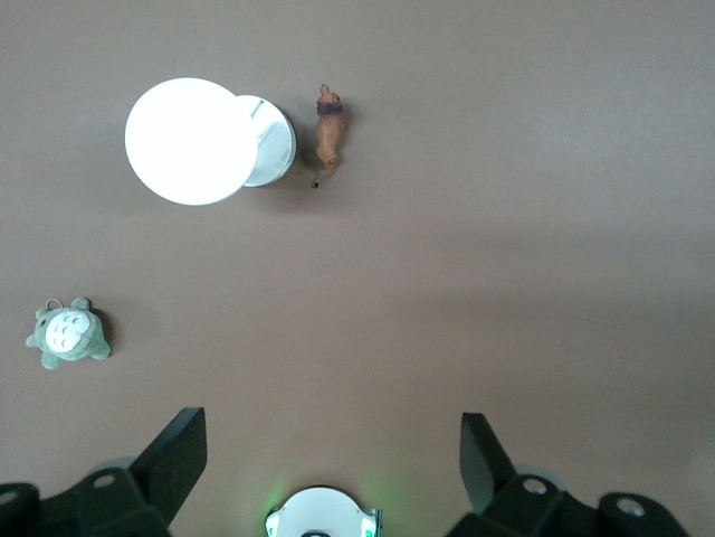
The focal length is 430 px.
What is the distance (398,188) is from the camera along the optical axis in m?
0.622

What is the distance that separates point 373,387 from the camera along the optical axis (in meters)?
0.692

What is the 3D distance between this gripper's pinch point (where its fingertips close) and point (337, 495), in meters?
0.641

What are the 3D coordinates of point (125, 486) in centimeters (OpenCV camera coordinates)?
(-5.7, 5.1, 10.3)

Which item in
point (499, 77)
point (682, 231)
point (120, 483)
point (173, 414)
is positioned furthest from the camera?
point (173, 414)

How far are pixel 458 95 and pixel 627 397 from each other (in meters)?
0.545

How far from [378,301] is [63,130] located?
511 millimetres

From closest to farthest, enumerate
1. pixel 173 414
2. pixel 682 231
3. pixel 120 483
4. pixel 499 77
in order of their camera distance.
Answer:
1. pixel 120 483
2. pixel 499 77
3. pixel 682 231
4. pixel 173 414

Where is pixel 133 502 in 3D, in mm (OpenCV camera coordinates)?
(-50, 50, 94)

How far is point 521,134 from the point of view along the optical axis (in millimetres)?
605

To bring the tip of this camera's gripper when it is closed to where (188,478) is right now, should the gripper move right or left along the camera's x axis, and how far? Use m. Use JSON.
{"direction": "left", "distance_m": 0.044}

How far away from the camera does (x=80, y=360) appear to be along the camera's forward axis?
2.249ft

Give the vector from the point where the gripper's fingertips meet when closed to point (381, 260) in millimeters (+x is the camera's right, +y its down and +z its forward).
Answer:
(41, -82, 481)

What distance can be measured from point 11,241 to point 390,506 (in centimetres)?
73.5

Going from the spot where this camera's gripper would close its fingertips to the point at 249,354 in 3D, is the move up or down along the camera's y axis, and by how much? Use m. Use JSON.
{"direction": "down", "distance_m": 0.065}

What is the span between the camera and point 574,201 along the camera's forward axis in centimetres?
62.5

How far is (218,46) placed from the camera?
0.580m

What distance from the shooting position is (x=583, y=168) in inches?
24.19

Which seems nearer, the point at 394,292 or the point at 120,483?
the point at 120,483

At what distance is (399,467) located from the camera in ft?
2.381

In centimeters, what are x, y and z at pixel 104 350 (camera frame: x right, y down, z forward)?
(-39.9, 12.0, 66.9)

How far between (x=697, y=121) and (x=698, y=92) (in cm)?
3.8

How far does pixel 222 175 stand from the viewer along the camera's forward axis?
15.85 inches

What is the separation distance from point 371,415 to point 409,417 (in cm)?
6.2

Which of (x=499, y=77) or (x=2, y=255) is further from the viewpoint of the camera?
(x=2, y=255)

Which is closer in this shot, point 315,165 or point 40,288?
point 315,165

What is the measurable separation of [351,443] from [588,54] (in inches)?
26.61
